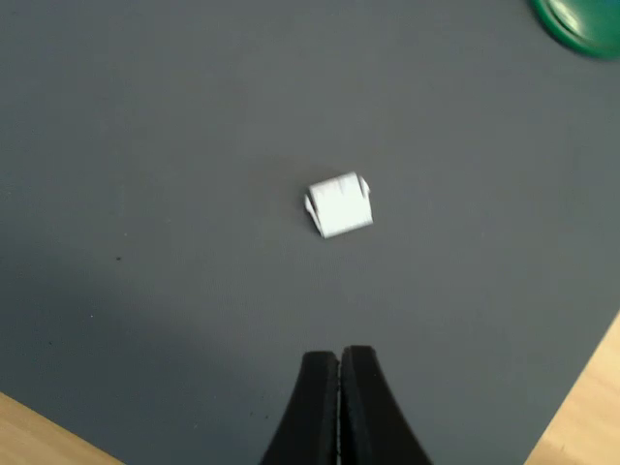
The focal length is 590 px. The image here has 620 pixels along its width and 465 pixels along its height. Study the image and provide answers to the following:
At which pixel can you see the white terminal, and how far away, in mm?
(340,205), 278 mm

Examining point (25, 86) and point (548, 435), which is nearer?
point (25, 86)

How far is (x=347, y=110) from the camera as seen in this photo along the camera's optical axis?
0.289 metres

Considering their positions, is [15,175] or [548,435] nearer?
[15,175]

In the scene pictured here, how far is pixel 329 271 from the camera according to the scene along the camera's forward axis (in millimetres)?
290

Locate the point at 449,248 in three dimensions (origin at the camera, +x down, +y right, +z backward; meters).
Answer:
(0.008, 0.071, -0.298)

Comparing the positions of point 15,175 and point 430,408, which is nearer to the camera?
point 15,175

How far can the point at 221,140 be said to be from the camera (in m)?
0.282

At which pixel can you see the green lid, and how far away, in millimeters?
[578, 24], 299 millimeters

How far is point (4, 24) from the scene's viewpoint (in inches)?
10.56

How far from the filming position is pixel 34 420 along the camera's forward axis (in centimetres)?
27.6

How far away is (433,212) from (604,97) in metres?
0.107

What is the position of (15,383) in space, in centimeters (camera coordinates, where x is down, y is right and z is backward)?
(7.0, -13.6, -27.4)

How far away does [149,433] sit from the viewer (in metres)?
0.283

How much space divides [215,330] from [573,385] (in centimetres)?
18.8

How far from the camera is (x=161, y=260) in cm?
28.0

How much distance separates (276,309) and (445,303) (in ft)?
0.281

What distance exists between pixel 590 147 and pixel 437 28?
0.328 ft

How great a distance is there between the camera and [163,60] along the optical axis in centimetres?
27.7
